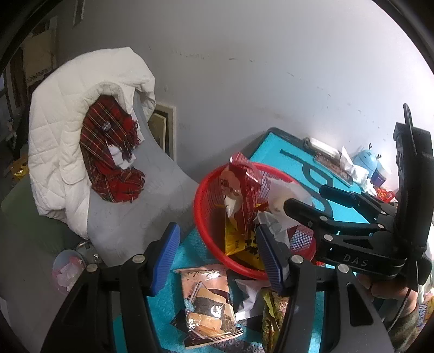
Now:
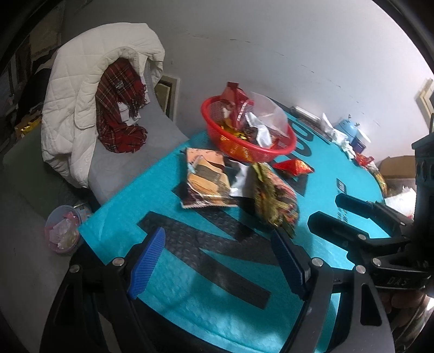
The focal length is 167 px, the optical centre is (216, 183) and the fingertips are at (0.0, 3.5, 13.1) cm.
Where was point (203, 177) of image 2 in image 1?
[204, 313]
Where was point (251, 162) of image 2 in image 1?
[261, 280]
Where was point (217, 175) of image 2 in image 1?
[221, 306]
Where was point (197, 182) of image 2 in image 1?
[197, 321]
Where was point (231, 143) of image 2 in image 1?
[235, 268]
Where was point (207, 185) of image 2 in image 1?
[209, 323]
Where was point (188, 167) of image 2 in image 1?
[185, 306]
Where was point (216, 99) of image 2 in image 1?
[215, 176]
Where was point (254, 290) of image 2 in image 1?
out of view
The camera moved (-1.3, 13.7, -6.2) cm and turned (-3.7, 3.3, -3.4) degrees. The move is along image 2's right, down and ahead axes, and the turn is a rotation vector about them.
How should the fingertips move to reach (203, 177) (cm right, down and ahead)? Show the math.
Match in image 1: (204, 313)
Lens distortion: too large to triangulate
Estimated depth ≈ 20.8 cm
Right of the camera = (x − centre x) × depth ÷ focal length = (203 − 216) × 20.8 ÷ 167 = -1.6 cm
Down from the camera = (y − centre y) × depth ÷ focal length = (177 − 183) × 20.8 ÷ 167 = -0.7 cm
Offset = (right, down, depth) − fingertips = (-1.6, -0.7, 20.8) − (0.0, 3.5, 13.1) = (-1.6, -4.2, 7.7) cm
Between the fingers? no
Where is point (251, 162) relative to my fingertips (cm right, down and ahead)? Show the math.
Match in image 1: (261, 280)
Lens distortion: too large to triangulate
Estimated depth ≈ 25.8 cm
Right of the camera ≈ 5.5 cm
Down from the camera ≈ -3.4 cm
Offset = (right, down, depth) − fingertips = (5.5, -3.4, 25.8) − (0.0, 3.5, 13.1) = (5.5, -6.9, 12.7) cm
Between the fingers? no
